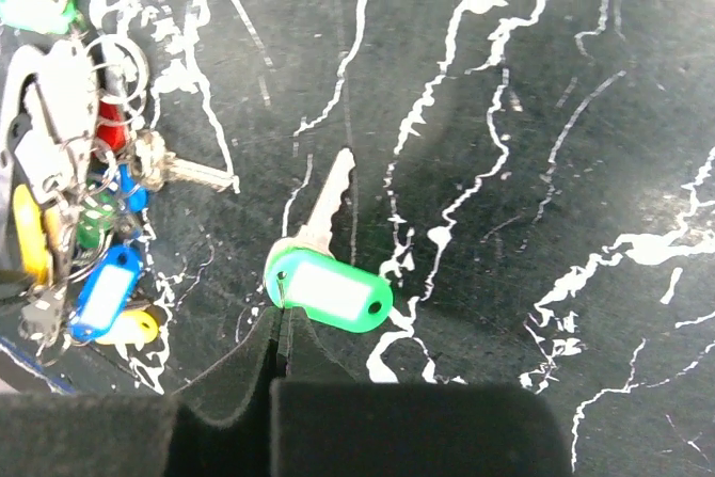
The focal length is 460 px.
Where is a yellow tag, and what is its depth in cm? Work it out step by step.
Location: (28, 218)
Edges: (21, 184), (41, 284)
Size in the image = sqrt((41 - 21)**2 + (284 - 184)**2) = 102 px
Actual size ~ 4.7 cm
Distance from the camera = focal length * actual size / size in the image = 460 * 4.7 / 102 = 21.2 cm
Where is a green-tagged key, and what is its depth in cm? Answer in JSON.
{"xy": [345, 298], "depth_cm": 15.1}
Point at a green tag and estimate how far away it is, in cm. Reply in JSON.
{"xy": [34, 20], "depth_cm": 18.8}
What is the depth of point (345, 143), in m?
0.152
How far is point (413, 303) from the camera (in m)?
0.167
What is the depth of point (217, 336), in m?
0.231
